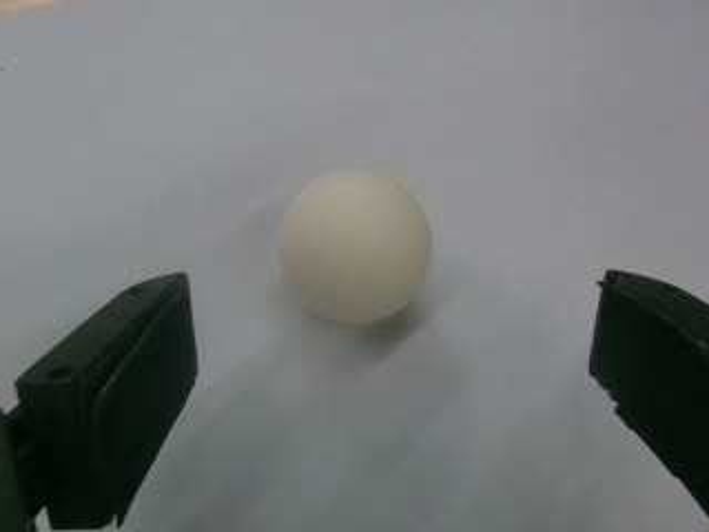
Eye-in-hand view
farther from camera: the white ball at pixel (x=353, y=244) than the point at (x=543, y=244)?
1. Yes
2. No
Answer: 2.
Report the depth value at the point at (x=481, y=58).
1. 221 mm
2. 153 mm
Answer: 1.
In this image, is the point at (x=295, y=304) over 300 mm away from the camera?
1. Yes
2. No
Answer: 2.
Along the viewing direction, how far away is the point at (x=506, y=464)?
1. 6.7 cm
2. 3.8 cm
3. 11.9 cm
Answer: 3.
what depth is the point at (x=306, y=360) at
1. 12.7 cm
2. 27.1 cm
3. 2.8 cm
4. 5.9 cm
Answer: 1.
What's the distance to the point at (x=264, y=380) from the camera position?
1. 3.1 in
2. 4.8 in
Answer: 2.
